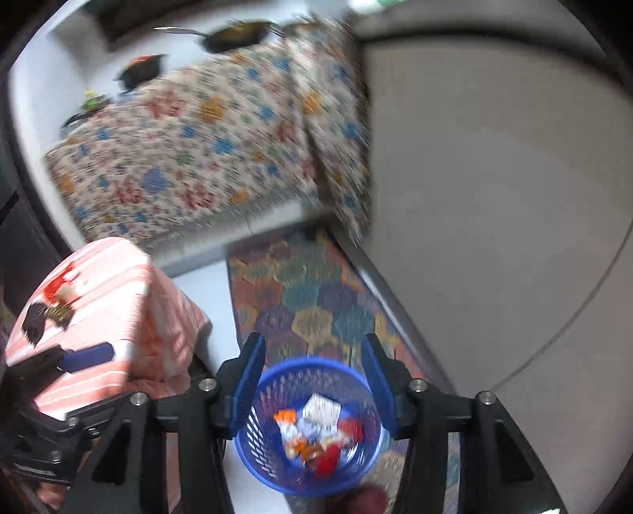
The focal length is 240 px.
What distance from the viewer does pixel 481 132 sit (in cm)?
22.5

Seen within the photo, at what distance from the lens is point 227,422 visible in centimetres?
6.1

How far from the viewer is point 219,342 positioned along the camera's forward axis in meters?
0.73

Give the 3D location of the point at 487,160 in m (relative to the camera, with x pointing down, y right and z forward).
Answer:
(-0.152, 0.231, 0.238)

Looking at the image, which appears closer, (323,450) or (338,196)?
(323,450)

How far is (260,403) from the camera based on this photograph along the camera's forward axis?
1.380 feet

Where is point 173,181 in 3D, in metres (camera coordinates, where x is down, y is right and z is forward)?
(-0.311, -0.470, 0.673)

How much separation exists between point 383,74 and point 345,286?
656mm

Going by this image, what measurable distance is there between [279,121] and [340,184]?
0.31m

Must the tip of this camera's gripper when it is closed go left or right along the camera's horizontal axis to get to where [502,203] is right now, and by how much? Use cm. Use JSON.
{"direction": "right", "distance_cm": 24.8}

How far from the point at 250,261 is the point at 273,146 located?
47.4 cm

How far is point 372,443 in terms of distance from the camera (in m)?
0.34

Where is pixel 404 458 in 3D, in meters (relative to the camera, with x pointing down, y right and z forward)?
(0.430, 0.211, 0.422)

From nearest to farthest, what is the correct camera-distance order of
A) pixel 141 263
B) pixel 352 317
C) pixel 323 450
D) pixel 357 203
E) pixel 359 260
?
pixel 141 263 < pixel 323 450 < pixel 357 203 < pixel 352 317 < pixel 359 260

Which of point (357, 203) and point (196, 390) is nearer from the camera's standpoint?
point (196, 390)

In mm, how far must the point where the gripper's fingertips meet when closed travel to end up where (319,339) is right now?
596

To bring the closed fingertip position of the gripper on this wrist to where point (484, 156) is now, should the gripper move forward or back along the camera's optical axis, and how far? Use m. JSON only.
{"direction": "forward", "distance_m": 0.110}

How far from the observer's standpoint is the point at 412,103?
1.058 feet

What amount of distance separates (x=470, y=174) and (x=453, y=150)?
48 millimetres

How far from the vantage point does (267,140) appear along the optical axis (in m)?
0.70

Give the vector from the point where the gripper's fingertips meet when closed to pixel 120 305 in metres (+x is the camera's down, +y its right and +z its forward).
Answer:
(0.007, -0.275, 0.134)

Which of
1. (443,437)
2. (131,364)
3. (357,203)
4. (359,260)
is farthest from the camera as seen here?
(359,260)

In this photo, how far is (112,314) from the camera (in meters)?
0.25

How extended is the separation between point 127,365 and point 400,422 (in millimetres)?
312

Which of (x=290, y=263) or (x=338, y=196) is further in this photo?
(x=290, y=263)

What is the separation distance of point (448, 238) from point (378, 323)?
15.65 inches

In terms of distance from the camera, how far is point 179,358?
0.42 meters
